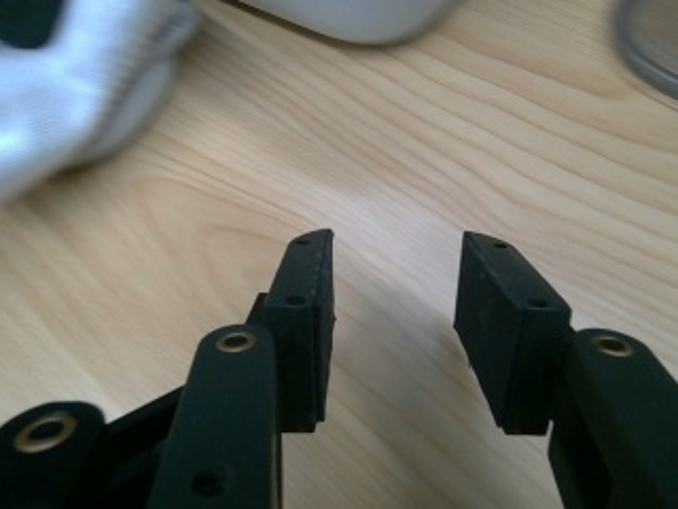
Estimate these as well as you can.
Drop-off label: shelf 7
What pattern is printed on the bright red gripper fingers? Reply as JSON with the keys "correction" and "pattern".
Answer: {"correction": "The gripper fingers are black, not bright red", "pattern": null}
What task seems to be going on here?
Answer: Unclear; the open gripper holds nothing
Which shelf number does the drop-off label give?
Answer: Shelf 7
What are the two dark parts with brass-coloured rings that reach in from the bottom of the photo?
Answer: They are the fingers of the gripper.
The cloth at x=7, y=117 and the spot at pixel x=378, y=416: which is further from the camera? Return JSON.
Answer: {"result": "cloth at x=7, y=117"}
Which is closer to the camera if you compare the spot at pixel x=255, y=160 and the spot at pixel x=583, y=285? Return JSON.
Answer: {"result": "spot at pixel x=583, y=285"}
